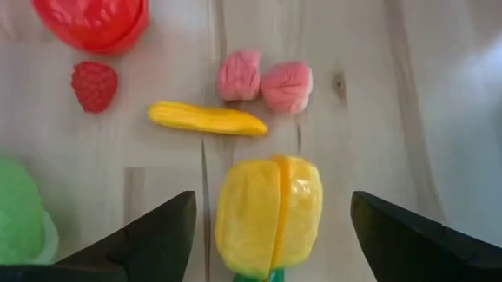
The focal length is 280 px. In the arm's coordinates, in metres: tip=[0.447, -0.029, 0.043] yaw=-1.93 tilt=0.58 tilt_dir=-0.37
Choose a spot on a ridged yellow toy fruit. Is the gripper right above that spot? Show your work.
Ridged yellow toy fruit: at (270, 196)
Going straight down, the gripper lands at: (278, 204)
Offset right in the picture ≈ -0.004 m
Offset up in the picture ≈ 0.004 m
Picture right, in the arm's axes = (cos(yaw), sin(yaw)) = (cos(-1.93), sin(-1.93)) = (-0.352, -0.936)
Picture up, in the arm's axes = (-sin(yaw), cos(yaw)) = (0.936, -0.352)
Move = offset right × picture right + offset up × picture up = -0.004 × (-0.352, -0.936) + 0.004 × (0.936, -0.352) = (0.005, 0.002) m
New position = tip + move = (0.447, -0.029) + (0.005, 0.002) = (0.452, -0.027) m
Distance to move = √(0.005² + 0.002²) = 0.005 m
Lined up (within 0.02 m)? 0.005 < 0.02, so yes
